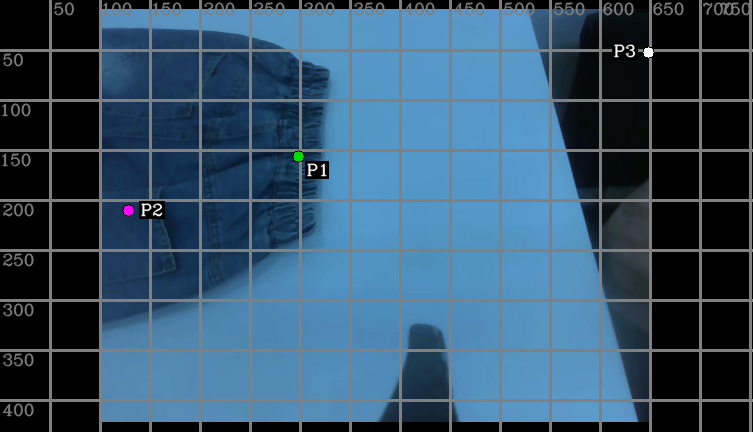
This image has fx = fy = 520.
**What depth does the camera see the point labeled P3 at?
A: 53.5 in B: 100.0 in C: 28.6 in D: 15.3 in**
C

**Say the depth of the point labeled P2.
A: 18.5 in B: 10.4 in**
A

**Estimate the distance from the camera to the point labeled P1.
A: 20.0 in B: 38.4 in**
A

